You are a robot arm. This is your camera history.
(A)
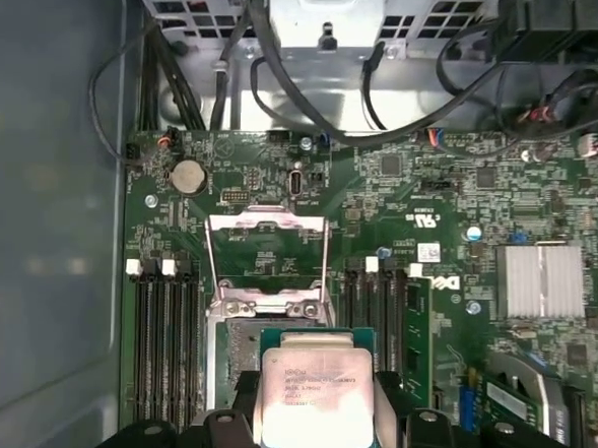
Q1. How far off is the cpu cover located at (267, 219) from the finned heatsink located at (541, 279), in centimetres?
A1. 16.2

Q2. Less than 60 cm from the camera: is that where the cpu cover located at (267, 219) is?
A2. yes

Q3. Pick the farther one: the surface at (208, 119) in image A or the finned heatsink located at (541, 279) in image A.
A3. surface at (208, 119) in image A

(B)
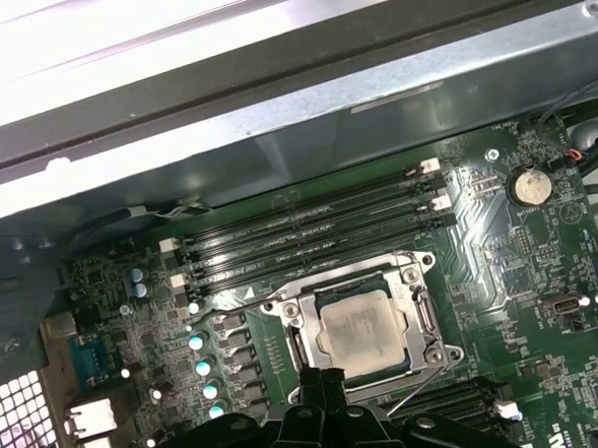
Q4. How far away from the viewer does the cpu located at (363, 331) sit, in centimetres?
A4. 22.1

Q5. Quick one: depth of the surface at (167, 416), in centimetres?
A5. 23.2

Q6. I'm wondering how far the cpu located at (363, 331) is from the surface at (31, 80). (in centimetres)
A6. 26.8

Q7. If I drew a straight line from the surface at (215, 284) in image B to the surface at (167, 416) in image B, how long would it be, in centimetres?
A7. 8.3

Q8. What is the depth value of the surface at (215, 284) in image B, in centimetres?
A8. 23.1

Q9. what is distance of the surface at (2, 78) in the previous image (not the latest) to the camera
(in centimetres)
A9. 14.5

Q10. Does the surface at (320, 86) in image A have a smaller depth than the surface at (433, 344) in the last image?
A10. no

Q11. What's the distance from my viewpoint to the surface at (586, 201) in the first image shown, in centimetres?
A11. 24.4

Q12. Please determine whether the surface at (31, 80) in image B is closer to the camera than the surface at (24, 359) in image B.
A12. no

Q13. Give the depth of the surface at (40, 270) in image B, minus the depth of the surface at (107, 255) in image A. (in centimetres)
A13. -4.7

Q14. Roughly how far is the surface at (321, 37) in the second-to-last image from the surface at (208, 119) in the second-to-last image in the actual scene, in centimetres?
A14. 12.0

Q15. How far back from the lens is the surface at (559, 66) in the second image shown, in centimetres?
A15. 14.9

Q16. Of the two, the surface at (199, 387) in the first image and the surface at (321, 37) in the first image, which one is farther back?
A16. surface at (199, 387) in the first image

